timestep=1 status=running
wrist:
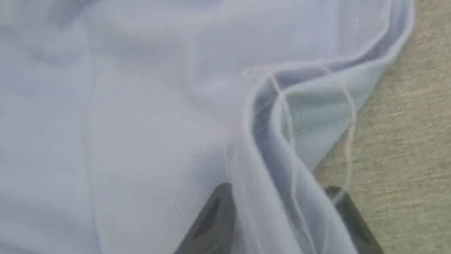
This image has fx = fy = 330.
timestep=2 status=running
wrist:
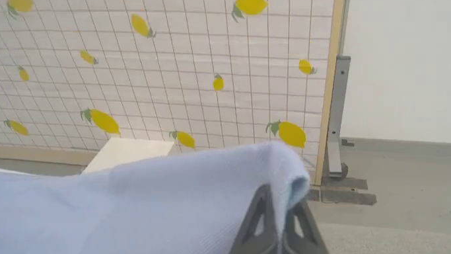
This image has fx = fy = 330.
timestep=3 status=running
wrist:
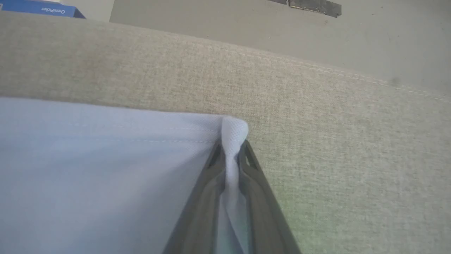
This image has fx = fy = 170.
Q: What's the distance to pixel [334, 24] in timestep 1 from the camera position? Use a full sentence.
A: The z-distance from the camera to pixel [334, 24] in timestep 1 is 11.2 centimetres.
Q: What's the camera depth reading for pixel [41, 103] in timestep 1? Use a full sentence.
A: The distance from the camera to pixel [41, 103] in timestep 1 comes out to 15.1 centimetres.
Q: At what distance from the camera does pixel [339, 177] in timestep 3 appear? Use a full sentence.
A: Pixel [339, 177] in timestep 3 appears at a camera distance of 12.5 centimetres.
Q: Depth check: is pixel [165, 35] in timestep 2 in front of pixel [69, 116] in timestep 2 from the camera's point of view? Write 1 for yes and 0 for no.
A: 1
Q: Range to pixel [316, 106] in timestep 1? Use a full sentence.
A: Measured from the camera, pixel [316, 106] in timestep 1 is 10.4 centimetres away.
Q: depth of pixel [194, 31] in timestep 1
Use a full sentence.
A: The camera is separated from pixel [194, 31] in timestep 1 by 12.5 centimetres.
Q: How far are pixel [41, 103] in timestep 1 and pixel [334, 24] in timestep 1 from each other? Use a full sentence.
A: As the crow flies, pixel [41, 103] in timestep 1 to pixel [334, 24] in timestep 1 is 12.5 centimetres.
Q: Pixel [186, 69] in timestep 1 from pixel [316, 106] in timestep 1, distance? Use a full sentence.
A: A straight line from pixel [186, 69] in timestep 1 to pixel [316, 106] in timestep 1 would be 5.1 centimetres long.
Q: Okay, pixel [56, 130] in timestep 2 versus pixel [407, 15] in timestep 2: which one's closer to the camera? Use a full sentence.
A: Of pixel [56, 130] in timestep 2 and pixel [407, 15] in timestep 2, the shallower in depth is pixel [407, 15] in timestep 2.
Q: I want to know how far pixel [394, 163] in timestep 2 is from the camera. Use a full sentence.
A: Pixel [394, 163] in timestep 2 appears at a camera distance of 96.3 centimetres.
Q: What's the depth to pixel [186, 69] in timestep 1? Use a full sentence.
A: Pixel [186, 69] in timestep 1 has a depth from the camera of 12.5 centimetres.
